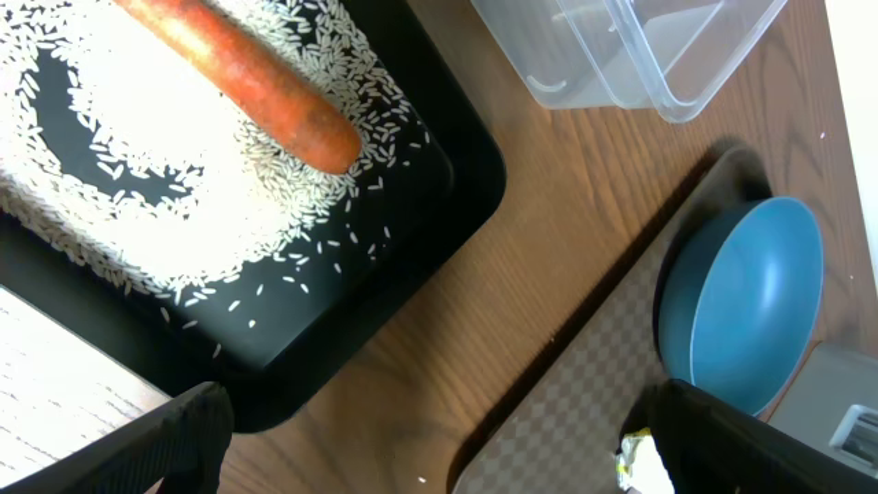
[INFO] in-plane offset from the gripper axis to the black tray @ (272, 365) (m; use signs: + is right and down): -0.09, 0.08
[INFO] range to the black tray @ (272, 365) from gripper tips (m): 0.16
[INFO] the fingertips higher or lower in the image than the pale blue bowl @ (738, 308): lower
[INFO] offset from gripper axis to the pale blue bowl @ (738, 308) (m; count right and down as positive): 0.29, 0.17
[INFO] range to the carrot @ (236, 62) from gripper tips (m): 0.16
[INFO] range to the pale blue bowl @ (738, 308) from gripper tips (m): 0.44
